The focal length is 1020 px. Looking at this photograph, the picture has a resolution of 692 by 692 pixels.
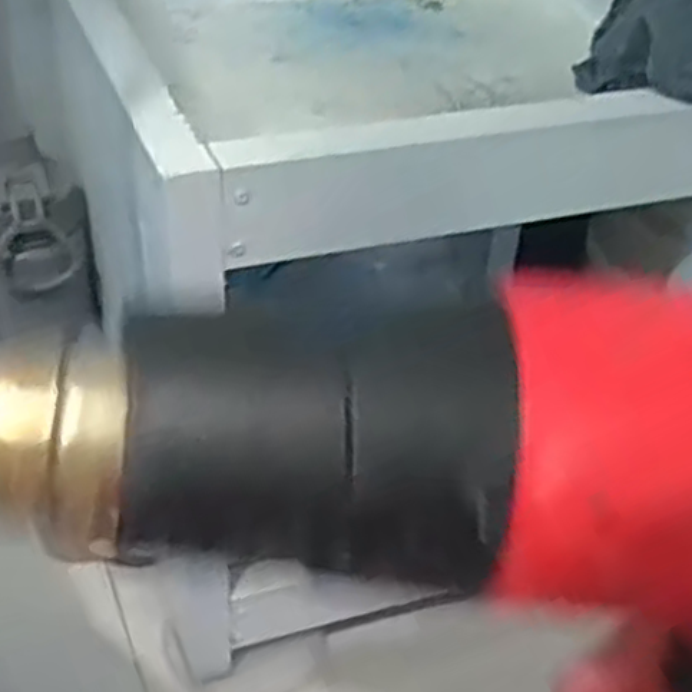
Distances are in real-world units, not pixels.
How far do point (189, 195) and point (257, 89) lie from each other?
181mm

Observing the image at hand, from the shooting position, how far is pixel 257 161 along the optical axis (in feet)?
1.50

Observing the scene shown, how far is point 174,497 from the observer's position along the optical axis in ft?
0.61

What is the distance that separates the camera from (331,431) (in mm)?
178

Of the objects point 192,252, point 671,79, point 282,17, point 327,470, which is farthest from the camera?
point 282,17

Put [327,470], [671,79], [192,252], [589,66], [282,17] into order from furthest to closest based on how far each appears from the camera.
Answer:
[282,17] → [589,66] → [671,79] → [192,252] → [327,470]

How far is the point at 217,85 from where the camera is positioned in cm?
60.3

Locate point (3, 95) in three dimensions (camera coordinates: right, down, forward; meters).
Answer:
(-0.226, -0.163, 0.684)

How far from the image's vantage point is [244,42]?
642 millimetres

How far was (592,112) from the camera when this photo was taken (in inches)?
21.01

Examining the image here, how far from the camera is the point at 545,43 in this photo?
25.76 inches

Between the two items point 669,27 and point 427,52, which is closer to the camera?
point 669,27

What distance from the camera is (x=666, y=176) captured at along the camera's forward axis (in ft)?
1.85

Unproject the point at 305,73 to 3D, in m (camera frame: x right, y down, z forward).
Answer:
(-0.024, -0.156, 0.616)

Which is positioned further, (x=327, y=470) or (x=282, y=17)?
(x=282, y=17)

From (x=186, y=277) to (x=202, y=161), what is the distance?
5.1 centimetres

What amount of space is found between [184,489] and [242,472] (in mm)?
12

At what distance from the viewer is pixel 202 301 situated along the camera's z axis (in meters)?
0.47

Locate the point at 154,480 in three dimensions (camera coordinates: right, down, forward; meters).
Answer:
(-0.035, 0.025, 0.185)

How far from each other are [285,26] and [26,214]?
7.84 inches

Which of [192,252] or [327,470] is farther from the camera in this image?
[192,252]

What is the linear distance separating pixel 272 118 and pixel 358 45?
10.5 centimetres

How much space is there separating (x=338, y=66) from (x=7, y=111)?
0.23 m
